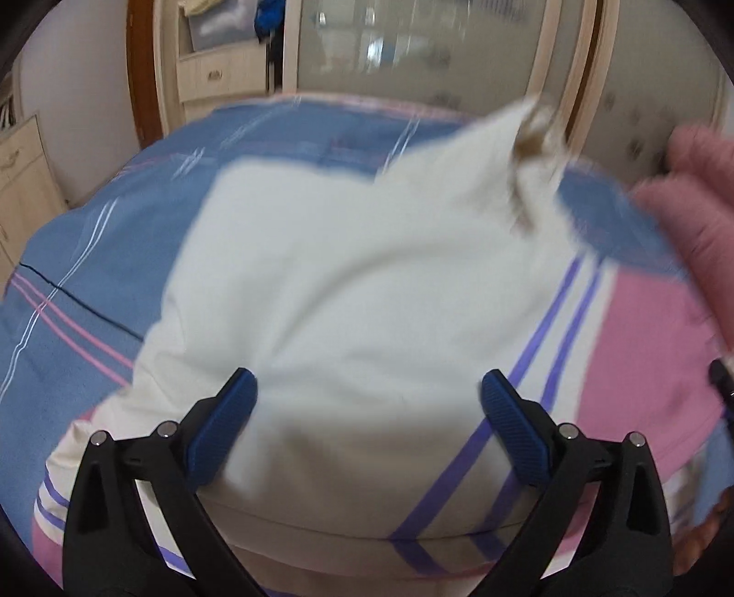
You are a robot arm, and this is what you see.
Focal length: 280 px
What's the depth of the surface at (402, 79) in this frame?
69.3 cm
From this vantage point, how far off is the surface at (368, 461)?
9.1 cm
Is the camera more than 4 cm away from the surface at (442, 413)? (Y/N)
Y
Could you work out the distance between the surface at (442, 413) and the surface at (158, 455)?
10.1 cm
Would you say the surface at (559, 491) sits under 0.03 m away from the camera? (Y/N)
N
